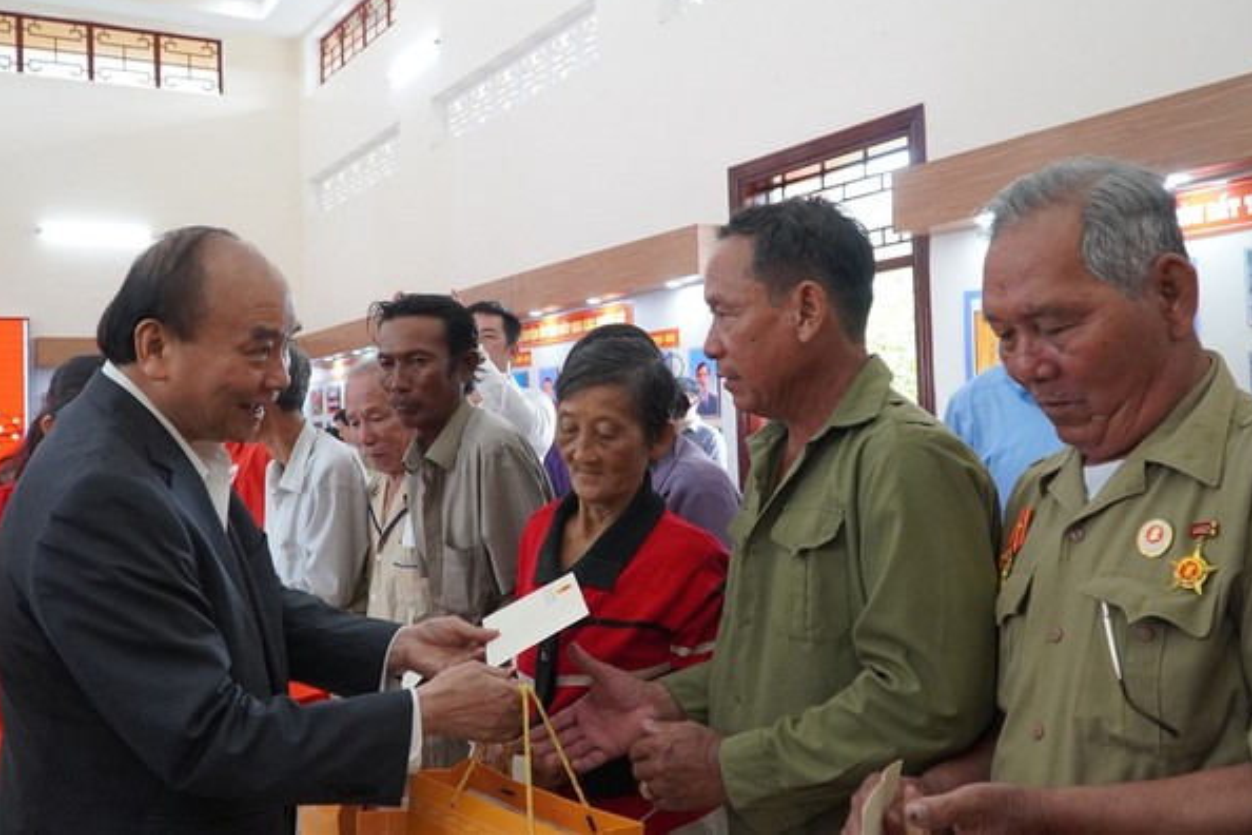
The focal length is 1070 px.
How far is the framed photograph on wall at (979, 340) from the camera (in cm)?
437.9
